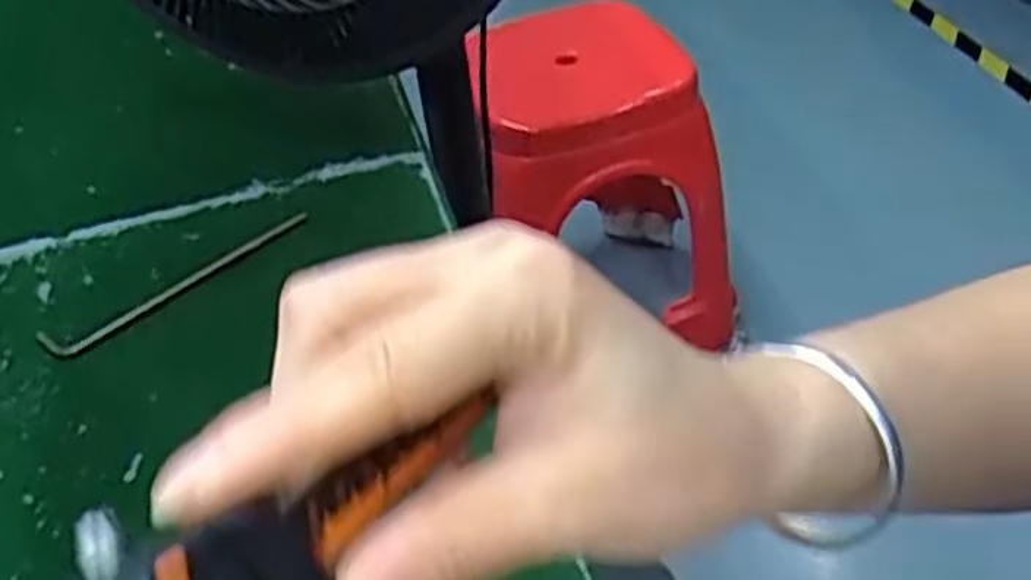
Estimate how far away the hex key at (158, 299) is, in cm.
55.1
